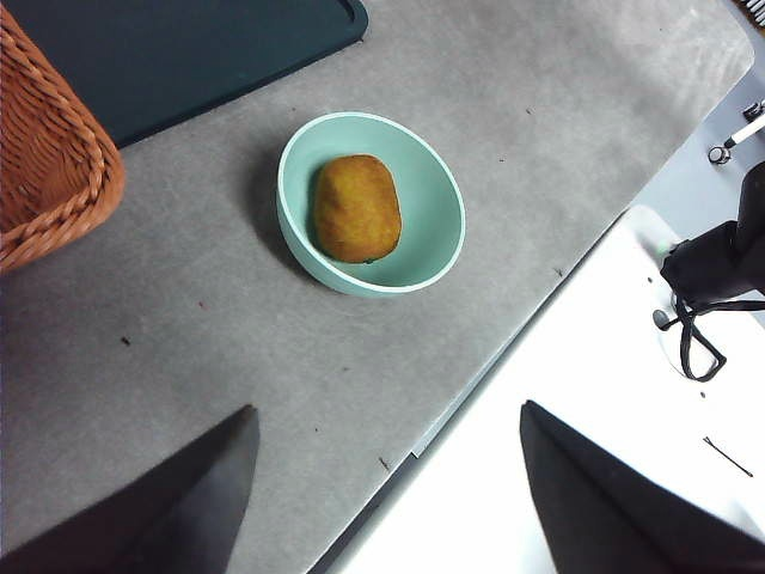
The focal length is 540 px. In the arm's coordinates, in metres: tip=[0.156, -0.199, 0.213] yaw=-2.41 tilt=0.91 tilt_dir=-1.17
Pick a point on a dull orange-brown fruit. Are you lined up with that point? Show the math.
Dull orange-brown fruit: pixel (355, 207)
Where the gripper would land if it went straight down: (251, 506)
Error right in the picture ~ 0.034 m
Error up in the picture ~ 0.162 m
Picture right, in the arm's axes = (cos(yaw), sin(yaw)) = (cos(-2.41), sin(-2.41)) = (-0.744, -0.668)
Picture up, in the arm's axes = (-sin(yaw), cos(yaw)) = (0.668, -0.744)
Move = error right * picture right + error up * picture up = 0.034 * (-0.744, -0.668) + 0.162 * (0.668, -0.744) = (0.083, -0.143) m
Goal = tip + move = (0.156, -0.199) + (0.083, -0.143) = (0.239, -0.342) m
Length of the move = sqrt(0.083**2 + (-0.143)**2) = 0.165 m
Lined up (within 0.02 m)? 0.165 >= 0.02, so no
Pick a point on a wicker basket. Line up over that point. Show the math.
Wicker basket: pixel (42, 156)
Where the gripper would land if it went straight down: (251, 506)
Error right in the picture ~ -0.127 m
Error up in the picture ~ 0.152 m
Picture right, in the arm's axes = (cos(yaw), sin(yaw)) = (cos(-2.41), sin(-2.41)) = (-0.744, -0.668)
Picture up, in the arm's axes = (-sin(yaw), cos(yaw)) = (0.668, -0.744)
Move = error right * picture right + error up * picture up = -0.127 * (-0.744, -0.668) + 0.152 * (0.668, -0.744) = (0.196, -0.028) m
Goal = tip + move = (0.156, -0.199) + (0.196, -0.028) = (0.352, -0.227) m
Length of the move = sqrt(0.196**2 + (-0.028)**2) = 0.198 m
Already lined up (within 0.02 m)? 0.198 >= 0.02, so no
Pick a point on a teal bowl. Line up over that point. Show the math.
Teal bowl: pixel (440, 209)
Where the gripper would land if it went straight down: (251, 506)
Error right in the picture ~ 0.095 m
Error up in the picture ~ 0.182 m
Picture right, in the arm's axes = (cos(yaw), sin(yaw)) = (cos(-2.41), sin(-2.41)) = (-0.744, -0.668)
Picture up, in the arm's axes = (-sin(yaw), cos(yaw)) = (0.668, -0.744)
Move = error right * picture right + error up * picture up = 0.095 * (-0.744, -0.668) + 0.182 * (0.668, -0.744) = (0.051, -0.199) m
Goal = tip + move = (0.156, -0.199) + (0.051, -0.199) = (0.207, -0.398) m
Length of the move = sqrt(0.051**2 + (-0.199)**2) = 0.205 m
Already lined up (within 0.02 m)? 0.205 >= 0.02, so no
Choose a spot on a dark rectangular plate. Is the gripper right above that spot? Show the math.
Dark rectangular plate: pixel (179, 54)
Where the gripper would land if it went straight down: (251, 506)
Error right in the picture ~ -0.082 m
Error up in the picture ~ 0.271 m
Picture right, in the arm's axes = (cos(yaw), sin(yaw)) = (cos(-2.41), sin(-2.41)) = (-0.744, -0.668)
Picture up, in the arm's axes = (-sin(yaw), cos(yaw)) = (0.668, -0.744)
Move = error right * picture right + error up * picture up = -0.082 * (-0.744, -0.668) + 0.271 * (0.668, -0.744) = (0.242, -0.147) m
Goal = tip + move = (0.156, -0.199) + (0.242, -0.147) = (0.398, -0.346) m
Length of the move = sqrt(0.242**2 + (-0.147)**2) = 0.283 m
Lined up (within 0.02 m)? 0.283 >= 0.02, so no
